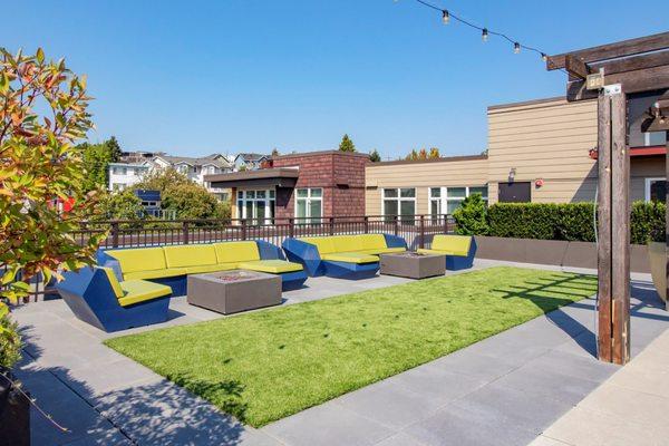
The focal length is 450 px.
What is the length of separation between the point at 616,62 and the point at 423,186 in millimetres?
17872

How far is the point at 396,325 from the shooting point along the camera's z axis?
6391 mm

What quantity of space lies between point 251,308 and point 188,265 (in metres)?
2.08

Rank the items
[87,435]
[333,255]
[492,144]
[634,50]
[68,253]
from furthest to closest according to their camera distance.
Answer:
[492,144], [333,255], [634,50], [87,435], [68,253]

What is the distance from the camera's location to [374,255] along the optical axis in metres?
10.8

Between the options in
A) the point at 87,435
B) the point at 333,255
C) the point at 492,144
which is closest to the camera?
the point at 87,435

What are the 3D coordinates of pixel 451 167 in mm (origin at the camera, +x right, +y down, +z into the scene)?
(5532, -2620, 21578)

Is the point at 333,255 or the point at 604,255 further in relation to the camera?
the point at 333,255

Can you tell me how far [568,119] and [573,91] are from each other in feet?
40.5

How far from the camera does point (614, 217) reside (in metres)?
4.89

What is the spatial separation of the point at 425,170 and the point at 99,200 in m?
21.5

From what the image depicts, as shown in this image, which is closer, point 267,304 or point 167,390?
point 167,390

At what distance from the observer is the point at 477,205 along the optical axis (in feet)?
50.3

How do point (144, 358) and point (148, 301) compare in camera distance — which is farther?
point (148, 301)

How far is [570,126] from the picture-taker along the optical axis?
1614 cm

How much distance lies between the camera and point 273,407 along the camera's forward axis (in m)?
3.72

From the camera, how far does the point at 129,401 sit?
385cm

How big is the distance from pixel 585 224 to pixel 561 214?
28.7 inches

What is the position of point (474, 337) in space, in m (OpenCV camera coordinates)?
(1.80, 1.47, 5.83)

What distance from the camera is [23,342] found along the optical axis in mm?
5473

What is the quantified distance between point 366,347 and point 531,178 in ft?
45.9

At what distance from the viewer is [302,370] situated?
456 centimetres

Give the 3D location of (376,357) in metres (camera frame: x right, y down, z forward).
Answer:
(0.46, 1.48, 5.00)
